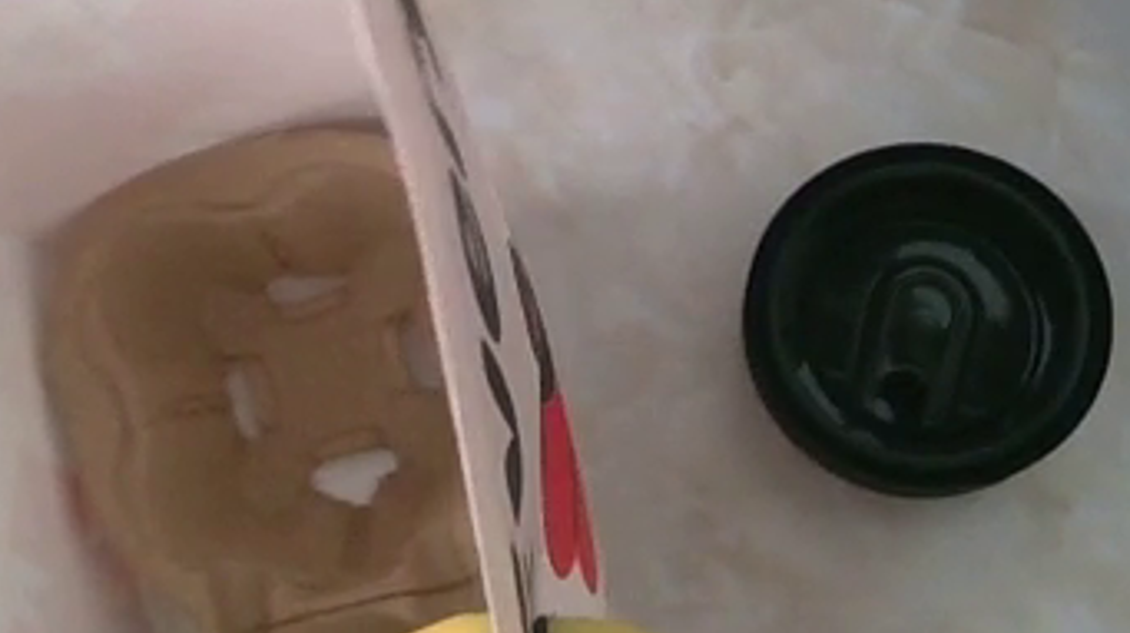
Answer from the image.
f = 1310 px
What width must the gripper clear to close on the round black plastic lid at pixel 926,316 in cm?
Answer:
9 centimeters
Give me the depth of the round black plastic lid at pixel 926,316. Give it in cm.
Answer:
34 centimeters
